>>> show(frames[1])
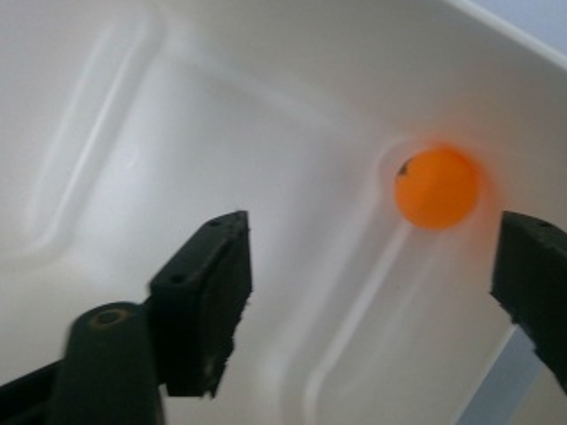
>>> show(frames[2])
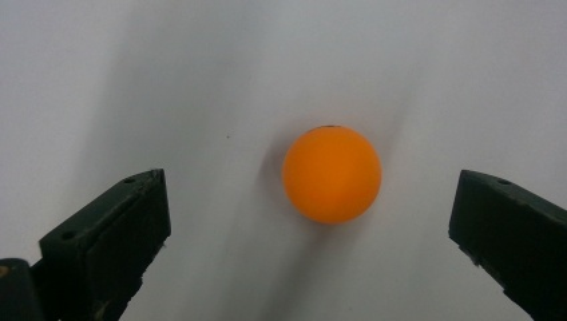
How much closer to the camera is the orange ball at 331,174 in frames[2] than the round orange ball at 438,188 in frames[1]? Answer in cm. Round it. 10cm
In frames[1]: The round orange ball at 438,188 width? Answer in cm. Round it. 5cm
